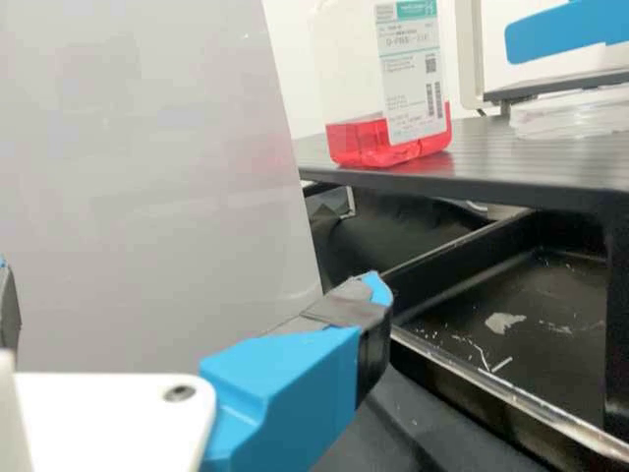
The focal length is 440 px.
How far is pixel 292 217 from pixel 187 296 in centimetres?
10.3

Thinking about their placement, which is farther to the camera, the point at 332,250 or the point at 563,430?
the point at 332,250

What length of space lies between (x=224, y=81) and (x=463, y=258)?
276mm

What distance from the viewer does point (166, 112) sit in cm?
27.2

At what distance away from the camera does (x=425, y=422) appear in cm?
27.5

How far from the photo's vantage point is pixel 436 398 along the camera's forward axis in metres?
0.290

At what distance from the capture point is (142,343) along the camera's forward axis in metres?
0.269

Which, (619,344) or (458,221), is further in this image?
(458,221)

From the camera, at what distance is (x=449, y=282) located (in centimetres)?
42.5

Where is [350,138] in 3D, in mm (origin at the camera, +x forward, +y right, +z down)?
(320, 28, -72)

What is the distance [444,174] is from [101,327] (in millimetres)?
214

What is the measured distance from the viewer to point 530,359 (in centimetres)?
31.6

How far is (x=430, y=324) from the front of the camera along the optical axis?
1.256 feet

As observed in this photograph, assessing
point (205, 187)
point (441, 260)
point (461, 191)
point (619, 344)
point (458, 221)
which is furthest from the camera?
point (458, 221)

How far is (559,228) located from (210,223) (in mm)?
377

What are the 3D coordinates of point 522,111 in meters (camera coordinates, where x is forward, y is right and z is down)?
(0.307, 0.145, -0.087)

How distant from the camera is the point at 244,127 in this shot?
30.8 cm

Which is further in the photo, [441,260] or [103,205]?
[441,260]

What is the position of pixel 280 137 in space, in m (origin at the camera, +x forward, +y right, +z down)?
(0.332, -0.024, -0.076)

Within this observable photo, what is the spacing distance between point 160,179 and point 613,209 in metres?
0.233

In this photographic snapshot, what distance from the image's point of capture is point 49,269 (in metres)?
0.240

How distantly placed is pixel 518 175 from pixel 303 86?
0.751m

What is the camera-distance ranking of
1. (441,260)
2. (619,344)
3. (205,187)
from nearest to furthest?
(619,344), (205,187), (441,260)
